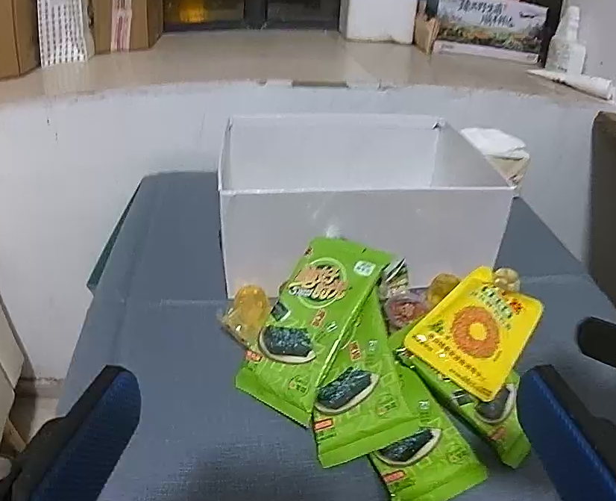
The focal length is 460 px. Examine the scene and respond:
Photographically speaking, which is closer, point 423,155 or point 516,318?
point 516,318

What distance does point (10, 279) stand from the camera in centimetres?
78.5

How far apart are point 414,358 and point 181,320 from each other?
217 mm

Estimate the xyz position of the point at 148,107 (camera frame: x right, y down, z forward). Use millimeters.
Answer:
(-246, -216, 648)

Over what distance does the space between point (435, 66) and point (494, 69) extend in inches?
6.10

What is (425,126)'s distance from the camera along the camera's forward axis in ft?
1.905

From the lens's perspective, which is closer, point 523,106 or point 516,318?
point 516,318

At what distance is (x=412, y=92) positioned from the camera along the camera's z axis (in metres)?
0.695

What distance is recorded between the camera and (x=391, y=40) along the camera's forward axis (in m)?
0.995

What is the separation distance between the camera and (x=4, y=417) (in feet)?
2.470

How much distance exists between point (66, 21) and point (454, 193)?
32.75 inches

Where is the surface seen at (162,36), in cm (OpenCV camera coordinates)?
(-37.2, -53.4, 102.7)

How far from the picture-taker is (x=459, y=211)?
422 mm

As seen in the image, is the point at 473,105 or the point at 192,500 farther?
the point at 473,105

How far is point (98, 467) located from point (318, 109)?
66.5cm

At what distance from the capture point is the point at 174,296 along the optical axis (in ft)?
1.475

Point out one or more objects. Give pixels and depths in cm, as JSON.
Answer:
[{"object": "yellow sunflower-seed pouch", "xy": [474, 331], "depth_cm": 36.2}, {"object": "empty white box", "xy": [362, 197], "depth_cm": 40.0}, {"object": "blue-grey table", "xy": [221, 496], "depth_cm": 28.2}]

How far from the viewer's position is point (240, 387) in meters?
0.361
